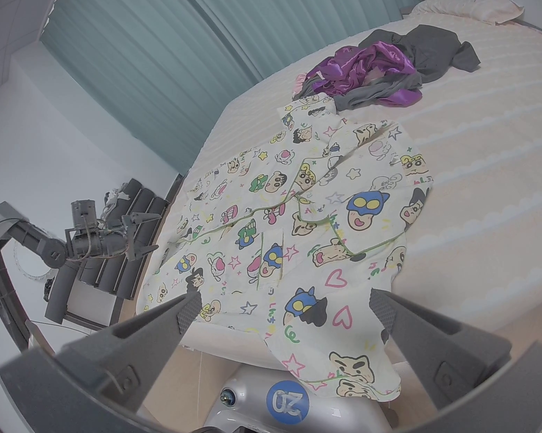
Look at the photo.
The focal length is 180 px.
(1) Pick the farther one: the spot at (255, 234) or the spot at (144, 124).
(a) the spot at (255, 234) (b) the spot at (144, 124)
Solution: (b)
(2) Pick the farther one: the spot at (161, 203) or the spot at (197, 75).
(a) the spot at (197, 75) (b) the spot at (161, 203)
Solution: (b)
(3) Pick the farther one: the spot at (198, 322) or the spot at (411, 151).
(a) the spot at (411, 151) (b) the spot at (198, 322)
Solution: (b)
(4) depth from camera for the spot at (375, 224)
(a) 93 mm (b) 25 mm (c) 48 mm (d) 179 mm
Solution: (d)
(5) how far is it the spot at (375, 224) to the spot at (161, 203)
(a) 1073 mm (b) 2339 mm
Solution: (b)
